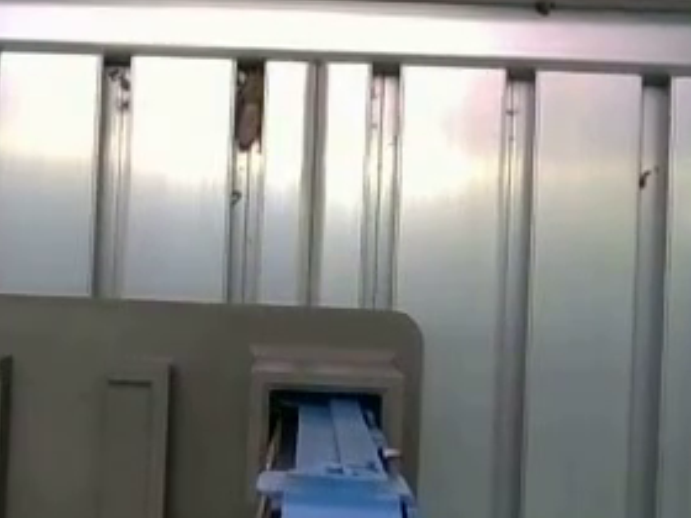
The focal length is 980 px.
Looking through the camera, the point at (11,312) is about 28 cm away.
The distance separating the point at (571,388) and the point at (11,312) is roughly 16 cm.
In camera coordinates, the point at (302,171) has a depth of 29 cm.
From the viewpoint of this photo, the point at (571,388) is 29 cm away.
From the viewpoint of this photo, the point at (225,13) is 29 cm away.
